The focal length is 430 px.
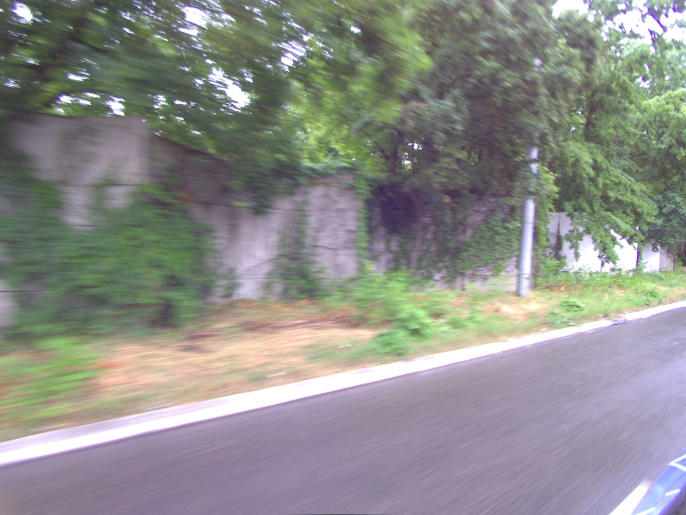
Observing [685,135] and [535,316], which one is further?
[685,135]

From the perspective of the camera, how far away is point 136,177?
618 cm

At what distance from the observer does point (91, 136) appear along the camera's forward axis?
6.29m

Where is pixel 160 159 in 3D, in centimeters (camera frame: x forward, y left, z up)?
(708, 305, 158)

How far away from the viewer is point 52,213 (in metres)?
6.09

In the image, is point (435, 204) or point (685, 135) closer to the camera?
point (435, 204)

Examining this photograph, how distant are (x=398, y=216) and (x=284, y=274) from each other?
14.4ft

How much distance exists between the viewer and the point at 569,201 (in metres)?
15.9

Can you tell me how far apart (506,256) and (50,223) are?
11.7 meters

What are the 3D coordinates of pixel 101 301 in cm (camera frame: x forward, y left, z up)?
(627, 356, -62)

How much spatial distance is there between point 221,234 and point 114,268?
312 cm

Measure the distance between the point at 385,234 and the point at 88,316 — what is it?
325 inches

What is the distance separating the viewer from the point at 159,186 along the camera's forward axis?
710 cm

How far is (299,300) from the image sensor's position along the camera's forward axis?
876cm

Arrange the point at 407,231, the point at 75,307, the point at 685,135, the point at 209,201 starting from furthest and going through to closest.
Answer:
the point at 685,135
the point at 407,231
the point at 209,201
the point at 75,307

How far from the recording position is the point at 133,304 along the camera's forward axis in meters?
6.03

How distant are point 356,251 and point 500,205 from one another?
218 inches

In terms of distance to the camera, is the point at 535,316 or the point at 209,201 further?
the point at 535,316

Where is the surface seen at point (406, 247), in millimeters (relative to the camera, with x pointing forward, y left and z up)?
(13074, -1955, 283)

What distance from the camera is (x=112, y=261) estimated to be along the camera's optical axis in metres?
5.86

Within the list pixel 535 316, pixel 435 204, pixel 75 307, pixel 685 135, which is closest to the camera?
pixel 75 307

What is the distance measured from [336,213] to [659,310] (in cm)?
960

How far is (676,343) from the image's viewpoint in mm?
7655
